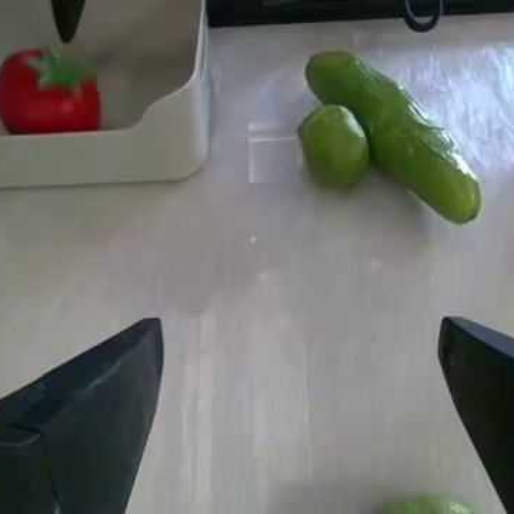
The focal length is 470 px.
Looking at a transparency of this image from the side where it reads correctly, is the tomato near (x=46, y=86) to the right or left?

Left.

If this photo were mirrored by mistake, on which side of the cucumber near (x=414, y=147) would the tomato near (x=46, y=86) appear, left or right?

Right.

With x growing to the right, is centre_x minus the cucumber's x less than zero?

Yes.

